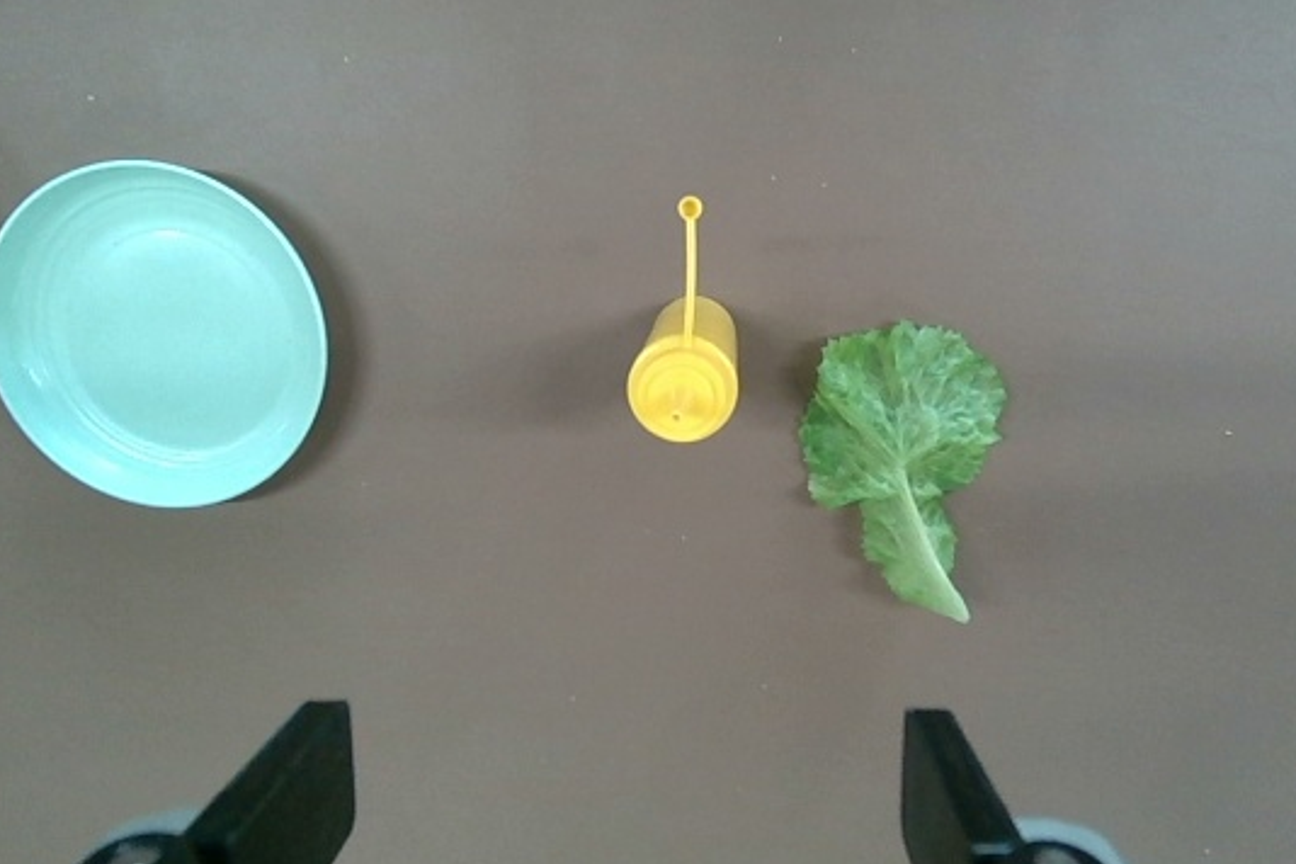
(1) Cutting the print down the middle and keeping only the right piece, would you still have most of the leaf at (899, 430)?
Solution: yes
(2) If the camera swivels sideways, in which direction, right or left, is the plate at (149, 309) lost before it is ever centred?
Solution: right
